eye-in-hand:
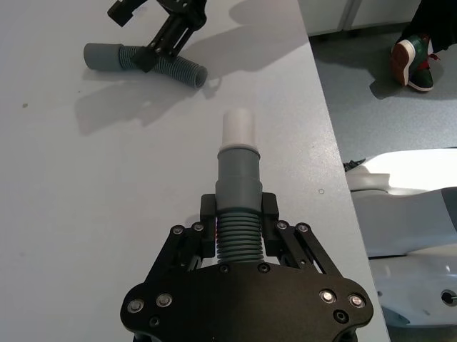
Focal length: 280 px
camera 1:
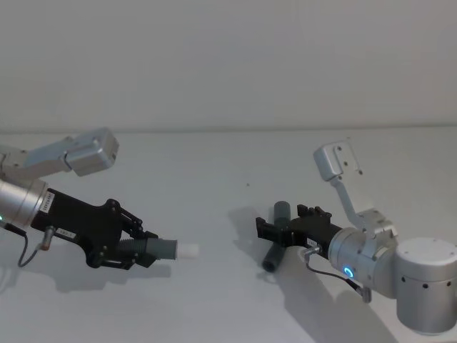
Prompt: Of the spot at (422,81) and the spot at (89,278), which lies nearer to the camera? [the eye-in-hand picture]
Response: The spot at (89,278)

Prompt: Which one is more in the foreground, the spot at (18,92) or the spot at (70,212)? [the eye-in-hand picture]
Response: The spot at (70,212)

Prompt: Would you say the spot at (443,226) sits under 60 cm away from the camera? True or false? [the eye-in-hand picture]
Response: True

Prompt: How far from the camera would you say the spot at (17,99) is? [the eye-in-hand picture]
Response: 30.2 cm

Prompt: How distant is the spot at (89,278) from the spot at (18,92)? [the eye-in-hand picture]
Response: 23.0 cm

